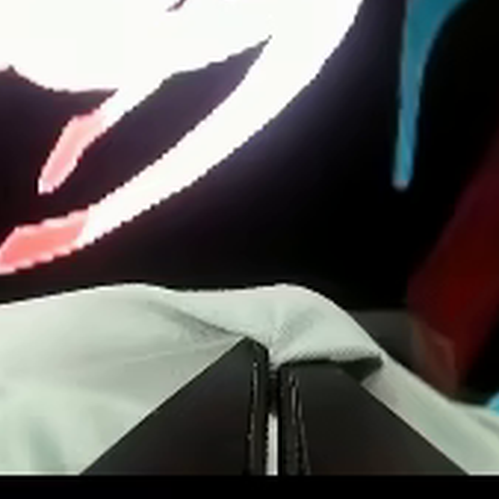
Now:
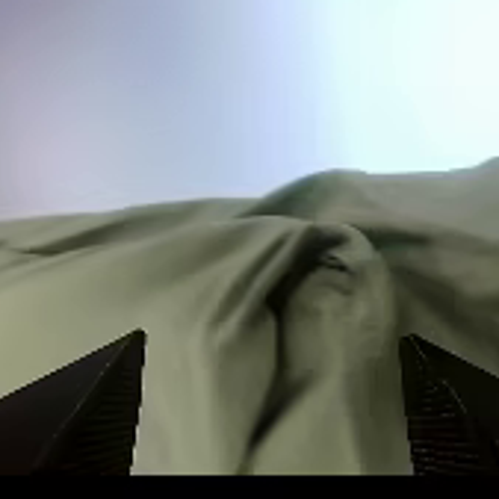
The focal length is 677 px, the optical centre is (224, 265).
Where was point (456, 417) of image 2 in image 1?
on the gripper
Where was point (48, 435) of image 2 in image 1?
on the gripper
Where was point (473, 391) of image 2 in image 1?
on the gripper
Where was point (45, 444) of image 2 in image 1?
on the gripper
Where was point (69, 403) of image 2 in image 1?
on the gripper
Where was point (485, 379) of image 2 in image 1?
on the gripper
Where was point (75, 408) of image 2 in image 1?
on the gripper
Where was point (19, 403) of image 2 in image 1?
on the gripper
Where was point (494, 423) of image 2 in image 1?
on the gripper
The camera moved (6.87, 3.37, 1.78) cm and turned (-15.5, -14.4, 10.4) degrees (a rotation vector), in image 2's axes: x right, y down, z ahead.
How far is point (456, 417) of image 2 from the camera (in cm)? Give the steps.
Match in image 1: it moves with the camera, so can't triangulate
Estimated depth ≈ 14.7 cm
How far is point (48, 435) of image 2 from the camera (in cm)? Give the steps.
Match in image 1: it moves with the camera, so can't triangulate
Estimated depth ≈ 12.5 cm
